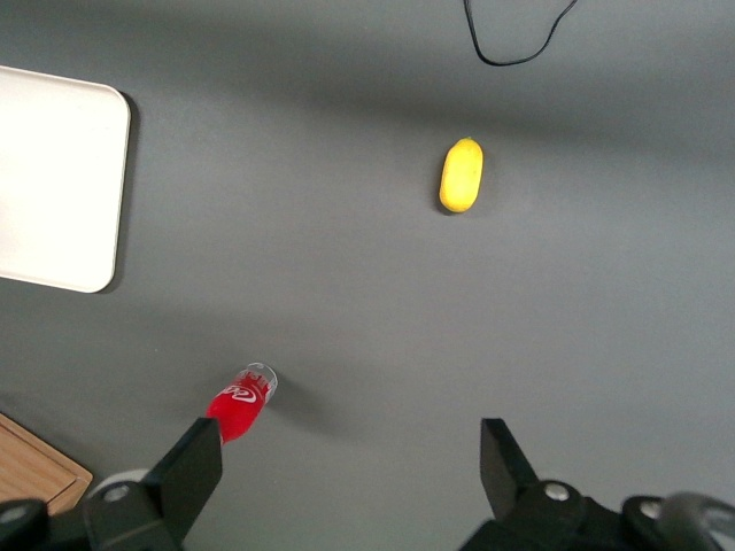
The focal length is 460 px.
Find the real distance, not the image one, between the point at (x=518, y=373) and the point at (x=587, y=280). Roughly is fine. 15 centimetres.
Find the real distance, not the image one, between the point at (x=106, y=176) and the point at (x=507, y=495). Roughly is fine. 61 centimetres.
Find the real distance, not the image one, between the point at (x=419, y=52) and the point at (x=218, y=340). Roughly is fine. 44 centimetres.
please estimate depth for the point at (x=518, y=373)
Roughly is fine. 60 centimetres.
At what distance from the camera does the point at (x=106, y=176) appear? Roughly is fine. 57 centimetres.
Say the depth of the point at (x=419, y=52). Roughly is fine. 54 centimetres.
